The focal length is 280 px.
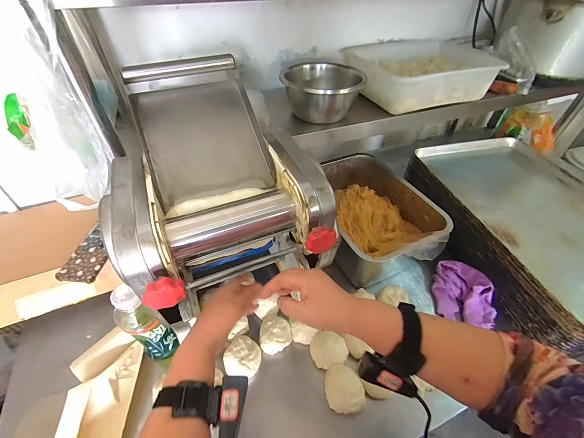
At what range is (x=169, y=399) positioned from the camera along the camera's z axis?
12.47 inches

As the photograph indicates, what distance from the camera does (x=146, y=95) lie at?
0.476 metres

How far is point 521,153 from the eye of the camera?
915mm

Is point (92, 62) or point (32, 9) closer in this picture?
point (32, 9)

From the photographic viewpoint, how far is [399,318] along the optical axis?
338mm

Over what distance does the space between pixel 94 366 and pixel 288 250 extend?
0.431 meters

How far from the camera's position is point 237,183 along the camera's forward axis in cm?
45.9

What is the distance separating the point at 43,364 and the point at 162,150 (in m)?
0.496

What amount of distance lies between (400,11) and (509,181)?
1.978 ft

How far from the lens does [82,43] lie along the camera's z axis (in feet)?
1.744

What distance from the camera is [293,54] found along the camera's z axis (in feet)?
2.509

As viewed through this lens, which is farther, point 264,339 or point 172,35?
point 172,35

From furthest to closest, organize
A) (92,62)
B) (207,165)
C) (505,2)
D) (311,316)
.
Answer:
1. (505,2)
2. (92,62)
3. (207,165)
4. (311,316)

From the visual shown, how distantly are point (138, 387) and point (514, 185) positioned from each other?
1.085 m

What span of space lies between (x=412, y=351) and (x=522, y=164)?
0.895m

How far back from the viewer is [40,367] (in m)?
0.542

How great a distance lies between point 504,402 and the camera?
28.4cm

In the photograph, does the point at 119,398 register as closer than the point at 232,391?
No

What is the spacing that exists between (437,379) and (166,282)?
12.89 inches

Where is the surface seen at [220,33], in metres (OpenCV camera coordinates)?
(-0.172, -0.447, 0.670)

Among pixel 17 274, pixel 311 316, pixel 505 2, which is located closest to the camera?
pixel 311 316

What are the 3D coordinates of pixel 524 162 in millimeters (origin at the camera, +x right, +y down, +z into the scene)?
(748, -183, 896)

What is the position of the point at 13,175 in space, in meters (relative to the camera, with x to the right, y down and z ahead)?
(-0.697, -0.110, 0.697)
